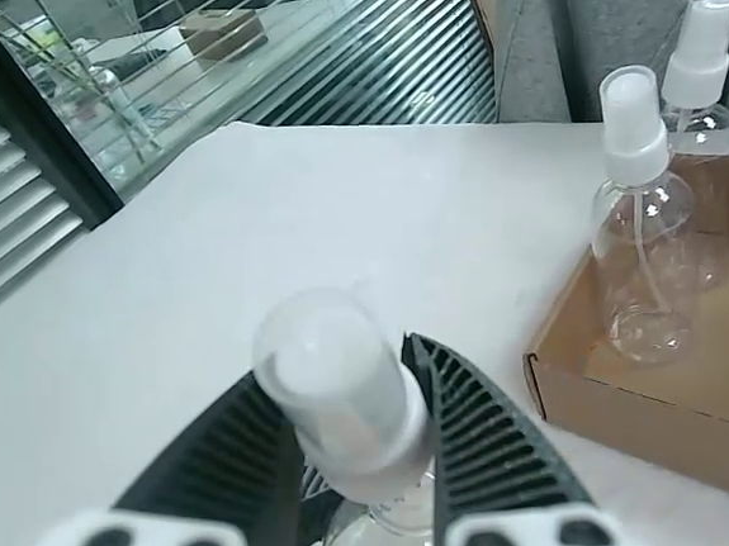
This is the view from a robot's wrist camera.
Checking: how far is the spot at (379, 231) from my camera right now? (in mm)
510 millimeters
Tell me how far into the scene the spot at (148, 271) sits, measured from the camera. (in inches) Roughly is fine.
24 inches
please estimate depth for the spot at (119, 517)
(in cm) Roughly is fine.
8 centimeters
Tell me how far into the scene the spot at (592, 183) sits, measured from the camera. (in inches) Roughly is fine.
18 inches
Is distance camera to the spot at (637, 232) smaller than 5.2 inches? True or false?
false
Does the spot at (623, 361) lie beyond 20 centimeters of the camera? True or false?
true
